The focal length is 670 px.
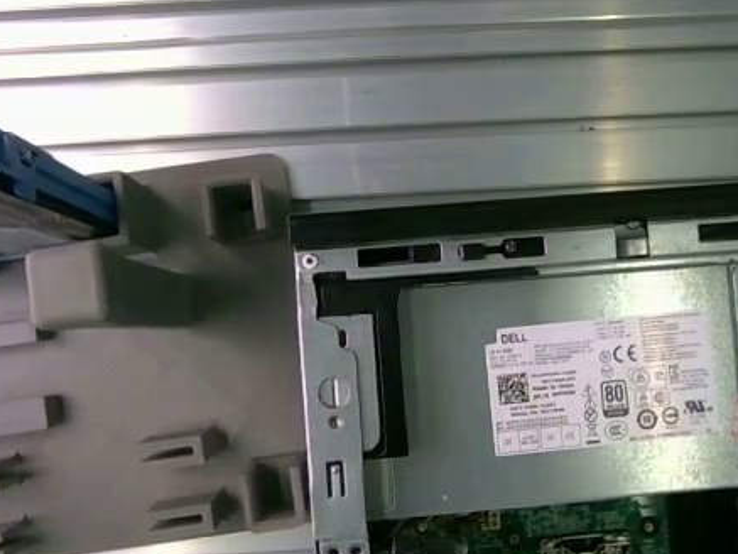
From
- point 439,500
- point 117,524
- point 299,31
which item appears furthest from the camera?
point 299,31

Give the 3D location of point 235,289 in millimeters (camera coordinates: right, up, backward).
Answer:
(-75, -7, -377)

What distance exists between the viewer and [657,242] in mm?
215

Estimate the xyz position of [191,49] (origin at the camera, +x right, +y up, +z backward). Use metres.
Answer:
(-0.103, 0.131, -0.394)

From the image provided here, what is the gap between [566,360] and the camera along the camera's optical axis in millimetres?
221

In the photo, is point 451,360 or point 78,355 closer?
point 451,360

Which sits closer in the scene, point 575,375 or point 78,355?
point 575,375

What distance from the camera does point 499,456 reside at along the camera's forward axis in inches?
8.63

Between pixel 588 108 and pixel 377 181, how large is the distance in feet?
0.430

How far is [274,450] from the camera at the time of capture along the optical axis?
1.213 feet

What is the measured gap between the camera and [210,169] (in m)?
0.381

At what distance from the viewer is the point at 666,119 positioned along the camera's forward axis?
38.9 centimetres

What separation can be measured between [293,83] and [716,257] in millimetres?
257

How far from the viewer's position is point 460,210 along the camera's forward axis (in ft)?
0.708

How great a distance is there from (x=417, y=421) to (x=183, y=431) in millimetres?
196

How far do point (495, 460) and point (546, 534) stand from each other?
164mm

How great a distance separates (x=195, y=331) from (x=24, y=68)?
0.184 metres

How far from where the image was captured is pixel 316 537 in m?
0.203

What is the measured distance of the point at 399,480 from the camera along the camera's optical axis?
0.218m

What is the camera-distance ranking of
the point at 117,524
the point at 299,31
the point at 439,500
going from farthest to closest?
the point at 299,31
the point at 117,524
the point at 439,500

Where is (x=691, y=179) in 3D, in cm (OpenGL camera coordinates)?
(18.9, 5.7, -38.6)

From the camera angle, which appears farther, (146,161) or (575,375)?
(146,161)

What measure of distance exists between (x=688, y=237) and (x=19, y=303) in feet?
1.114
